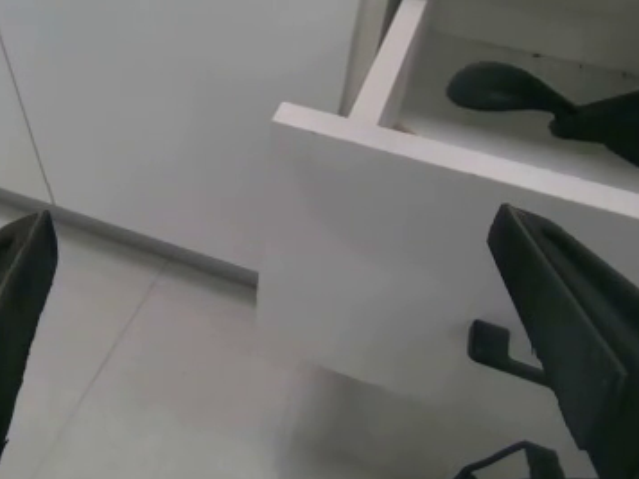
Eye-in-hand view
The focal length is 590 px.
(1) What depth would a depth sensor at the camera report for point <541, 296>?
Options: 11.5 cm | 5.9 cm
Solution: 11.5 cm
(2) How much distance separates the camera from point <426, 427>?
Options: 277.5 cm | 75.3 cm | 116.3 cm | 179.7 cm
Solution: 75.3 cm
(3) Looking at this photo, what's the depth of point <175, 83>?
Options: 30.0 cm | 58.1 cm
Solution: 58.1 cm
